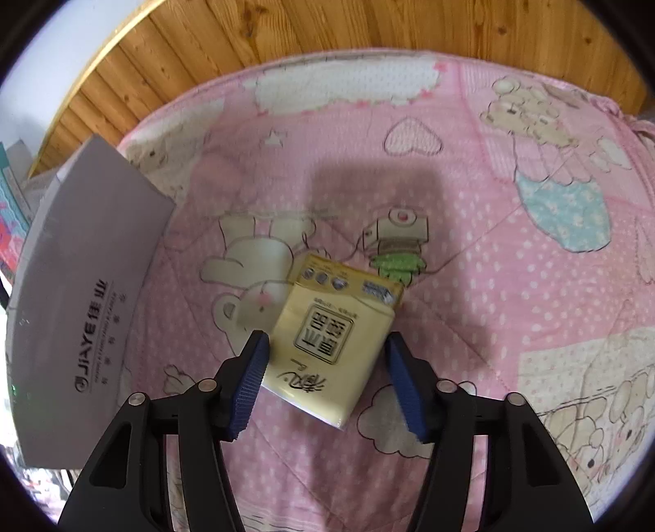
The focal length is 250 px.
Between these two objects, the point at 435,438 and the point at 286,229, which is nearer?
the point at 435,438

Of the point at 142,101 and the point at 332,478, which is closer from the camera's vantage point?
the point at 332,478

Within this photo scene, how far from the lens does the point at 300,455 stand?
115 mm

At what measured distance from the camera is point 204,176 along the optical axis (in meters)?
0.223

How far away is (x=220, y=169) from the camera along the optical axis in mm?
220

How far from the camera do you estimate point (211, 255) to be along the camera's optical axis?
0.598 ft

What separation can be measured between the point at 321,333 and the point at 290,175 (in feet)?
0.438

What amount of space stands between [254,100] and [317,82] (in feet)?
0.265

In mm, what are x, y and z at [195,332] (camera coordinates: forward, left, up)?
(162, 93, -44)

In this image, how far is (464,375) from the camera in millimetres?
110

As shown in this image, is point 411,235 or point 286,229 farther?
point 286,229

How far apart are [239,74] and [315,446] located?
41.8 centimetres

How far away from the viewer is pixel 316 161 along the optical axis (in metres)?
0.190

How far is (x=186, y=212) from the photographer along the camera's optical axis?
0.698 feet

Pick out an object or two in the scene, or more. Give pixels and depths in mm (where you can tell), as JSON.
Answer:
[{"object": "soft pale-yellow plastic tissue pack", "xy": [327, 339], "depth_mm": 113}, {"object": "pink quilted cotton bedspread", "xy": [491, 254], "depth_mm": 128}, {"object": "grey cardboard box", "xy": [90, 286]}]

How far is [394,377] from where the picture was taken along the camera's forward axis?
4.01 inches

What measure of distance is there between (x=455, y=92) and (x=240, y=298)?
0.277 metres

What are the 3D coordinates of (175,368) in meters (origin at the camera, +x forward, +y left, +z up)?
(0.156, 0.112, -0.073)
